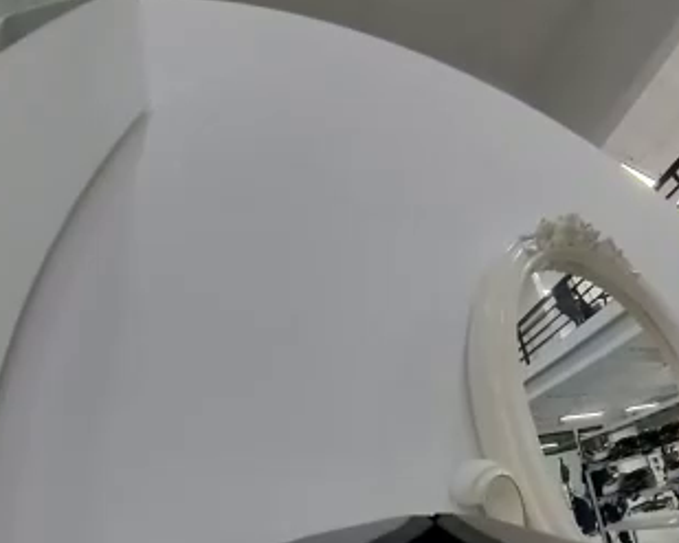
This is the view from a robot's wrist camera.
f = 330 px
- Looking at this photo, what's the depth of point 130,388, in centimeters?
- Approximately 34.1 centimeters.
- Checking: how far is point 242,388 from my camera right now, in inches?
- It's roughly 13.9 inches from the lens.
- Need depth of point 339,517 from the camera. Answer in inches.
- Its depth is about 10.7 inches.
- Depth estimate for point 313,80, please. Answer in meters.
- Point 313,80 sits about 0.915 meters away.
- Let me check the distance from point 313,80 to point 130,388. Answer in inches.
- About 34.5 inches apart.
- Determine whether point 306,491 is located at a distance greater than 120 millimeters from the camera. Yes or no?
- yes
